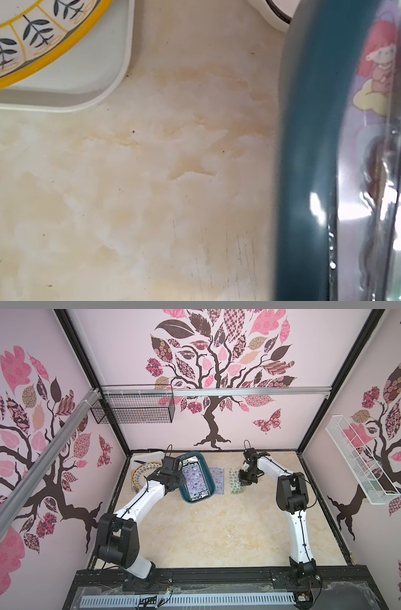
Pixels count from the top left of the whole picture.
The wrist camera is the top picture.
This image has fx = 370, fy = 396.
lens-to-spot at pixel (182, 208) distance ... 0.234m
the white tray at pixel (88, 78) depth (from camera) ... 0.230m
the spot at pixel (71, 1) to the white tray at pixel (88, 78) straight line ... 0.040m
